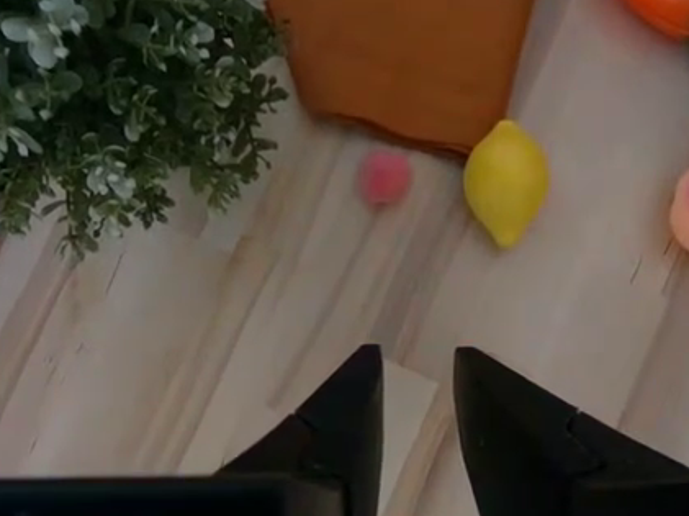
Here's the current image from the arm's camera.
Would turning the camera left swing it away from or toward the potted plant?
toward
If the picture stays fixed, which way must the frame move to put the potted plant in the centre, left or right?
left
